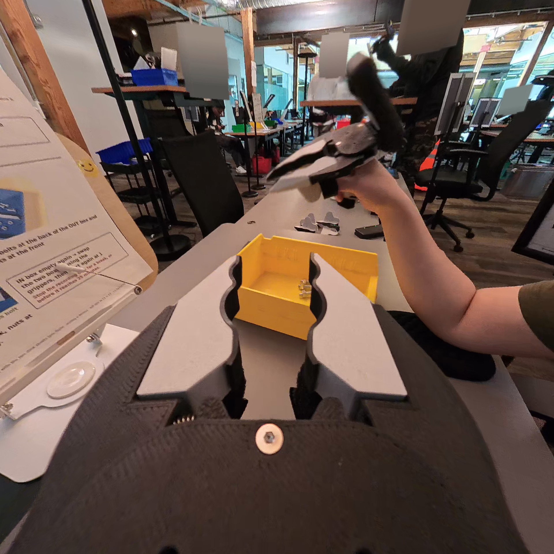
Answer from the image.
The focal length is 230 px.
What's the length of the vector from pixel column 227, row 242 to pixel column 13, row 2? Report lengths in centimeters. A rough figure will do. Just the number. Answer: 278
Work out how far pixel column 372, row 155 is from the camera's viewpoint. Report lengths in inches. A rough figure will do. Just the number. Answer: 12
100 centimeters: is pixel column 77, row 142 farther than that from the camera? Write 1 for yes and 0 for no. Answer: 1
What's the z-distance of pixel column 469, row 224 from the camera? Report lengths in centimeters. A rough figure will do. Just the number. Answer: 253
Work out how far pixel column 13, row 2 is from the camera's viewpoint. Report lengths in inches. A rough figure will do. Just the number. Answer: 68
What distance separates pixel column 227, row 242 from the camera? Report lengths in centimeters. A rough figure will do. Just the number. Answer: 77
